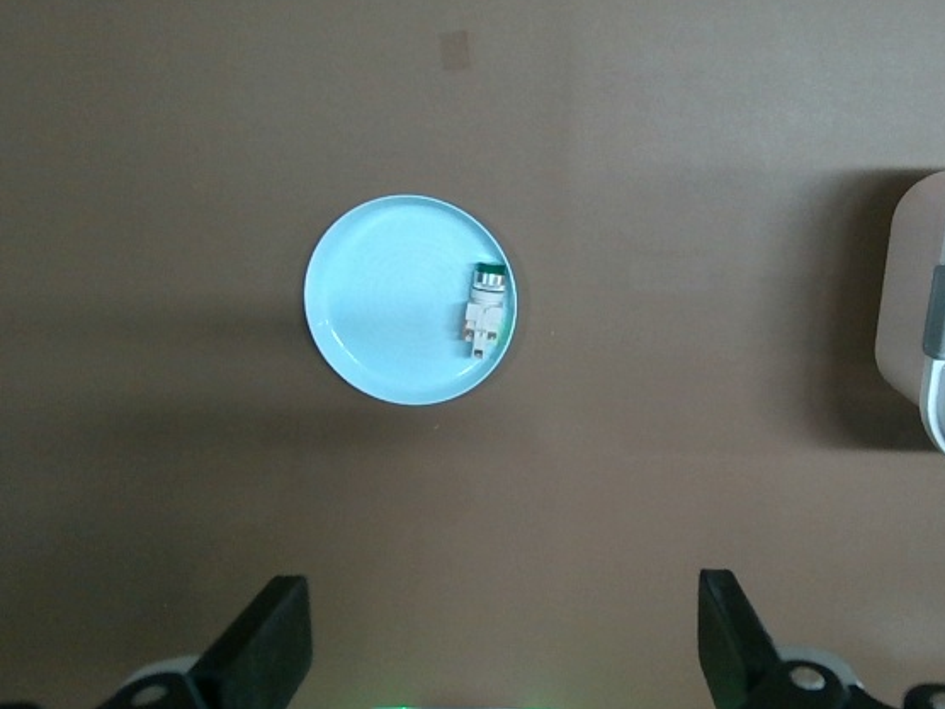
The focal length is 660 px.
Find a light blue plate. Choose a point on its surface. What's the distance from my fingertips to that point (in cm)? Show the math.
Where the fingertips would meet: at (508, 588), depth ≈ 16.4 cm
Light blue plate: at (391, 267), depth ≈ 58.0 cm
Forward = object depth - fingertip depth = 58.0 - 16.4 = 41.6 cm
Right of the fingertips ≈ -12.8 cm
Down from the fingertips ≈ -12.5 cm
Straight-line distance = √(forward² + right² + down²) = √(41.6² + (-12.8)² + (-12.5)²) = 45.3 cm
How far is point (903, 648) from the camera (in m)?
0.67
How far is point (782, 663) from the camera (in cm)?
11.3
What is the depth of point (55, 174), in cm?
56.3
